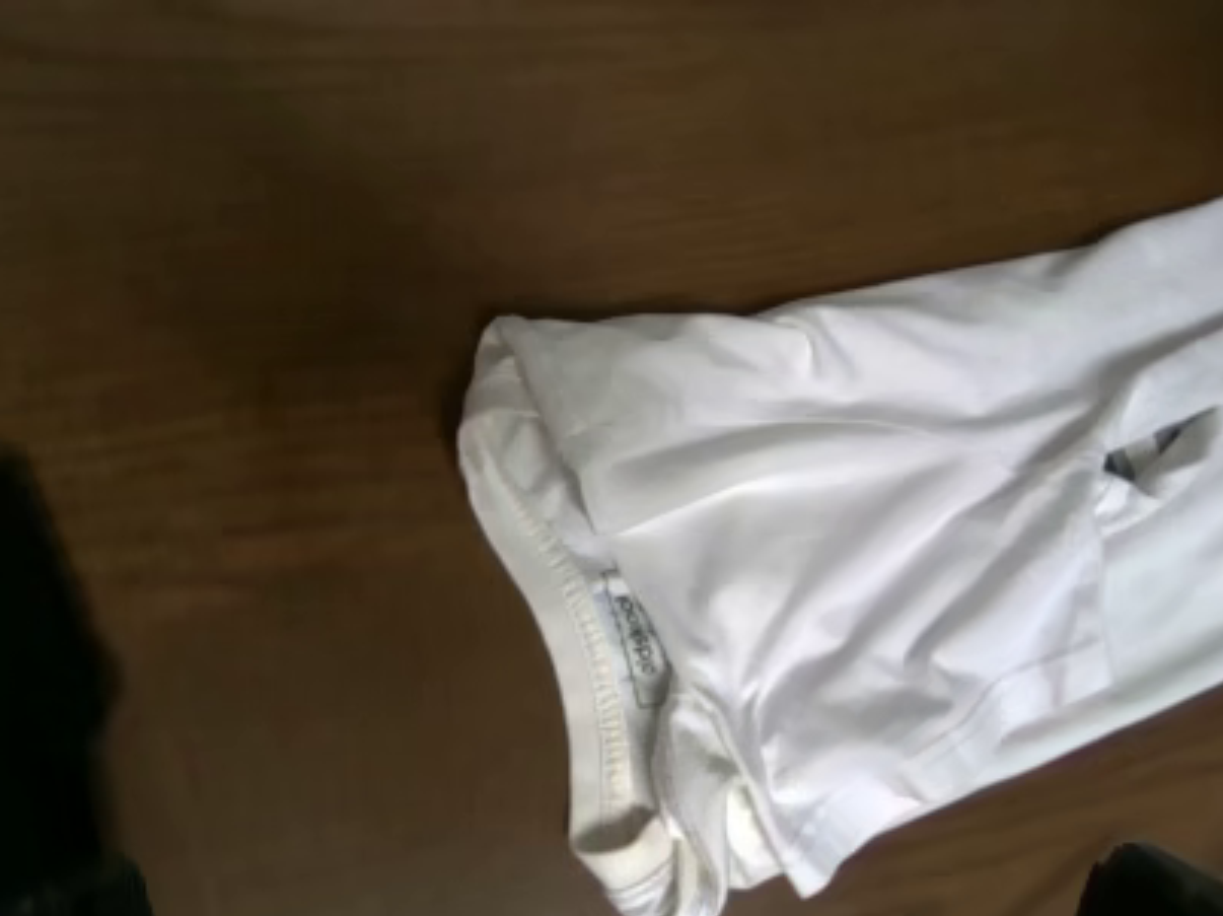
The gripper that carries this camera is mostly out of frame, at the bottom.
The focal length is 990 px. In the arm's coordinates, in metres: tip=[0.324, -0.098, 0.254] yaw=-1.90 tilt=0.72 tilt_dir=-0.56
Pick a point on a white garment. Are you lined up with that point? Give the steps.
White garment: at (865, 594)
Where the gripper would land if lowered vertically: (465, 819)
Gap right in the image ≈ 0.147 m
Gap up in the image ≈ 0.085 m
Image right, in the arm's axes = (cos(yaw), sin(yaw)) = (cos(-1.90), sin(-1.90)) = (-0.323, -0.946)
Image up, in the arm's axes = (-sin(yaw), cos(yaw)) = (0.946, -0.323)
Move = gap right × image right + gap up × image up = 0.147 × (-0.323, -0.946) + 0.085 × (0.946, -0.323) = (0.033, -0.167) m
Target = tip + move = (0.324, -0.098) + (0.033, -0.167) = (0.357, -0.265) m
Length of the move = √(0.033² + (-0.167)²) = 0.170 m
Lined up (within 0.02 m)? 0.170 ≥ 0.02, so no
